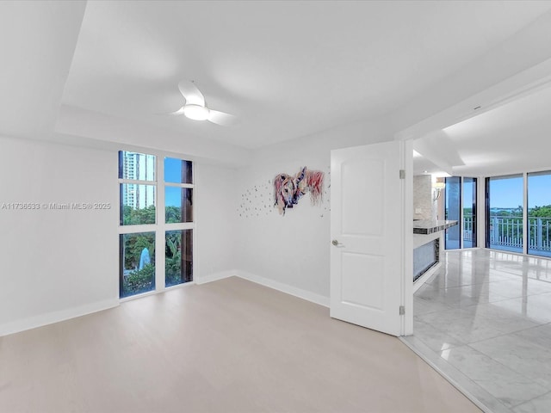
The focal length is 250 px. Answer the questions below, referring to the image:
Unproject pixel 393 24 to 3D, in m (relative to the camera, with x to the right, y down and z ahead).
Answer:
(0.69, -1.07, 1.45)

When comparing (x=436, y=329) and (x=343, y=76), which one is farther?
(x=436, y=329)

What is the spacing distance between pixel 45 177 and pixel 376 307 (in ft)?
13.6

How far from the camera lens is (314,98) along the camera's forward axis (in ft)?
8.06

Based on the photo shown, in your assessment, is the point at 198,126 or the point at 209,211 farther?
the point at 209,211

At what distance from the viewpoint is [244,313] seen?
3.19 meters

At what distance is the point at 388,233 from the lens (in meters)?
2.64

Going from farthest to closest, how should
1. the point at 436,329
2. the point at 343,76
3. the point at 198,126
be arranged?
1. the point at 198,126
2. the point at 436,329
3. the point at 343,76

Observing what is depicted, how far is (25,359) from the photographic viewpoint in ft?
7.30

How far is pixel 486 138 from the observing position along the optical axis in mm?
3604

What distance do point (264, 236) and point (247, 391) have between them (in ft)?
8.88

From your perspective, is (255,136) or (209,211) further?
(209,211)

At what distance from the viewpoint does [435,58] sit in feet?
5.80

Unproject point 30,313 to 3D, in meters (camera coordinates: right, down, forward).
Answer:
(-2.81, 1.23, 2.85)

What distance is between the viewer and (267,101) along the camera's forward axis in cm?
252

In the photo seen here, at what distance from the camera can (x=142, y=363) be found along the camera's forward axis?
216cm

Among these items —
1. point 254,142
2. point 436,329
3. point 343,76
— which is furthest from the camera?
point 254,142

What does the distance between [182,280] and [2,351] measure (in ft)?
7.26

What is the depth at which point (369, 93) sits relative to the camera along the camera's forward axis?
7.65 ft

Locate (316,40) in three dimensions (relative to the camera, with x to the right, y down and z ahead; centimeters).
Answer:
(26, -107, 160)

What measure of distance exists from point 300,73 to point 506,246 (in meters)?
8.77

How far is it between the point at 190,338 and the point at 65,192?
7.83 feet

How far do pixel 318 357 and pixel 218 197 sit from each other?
10.9ft
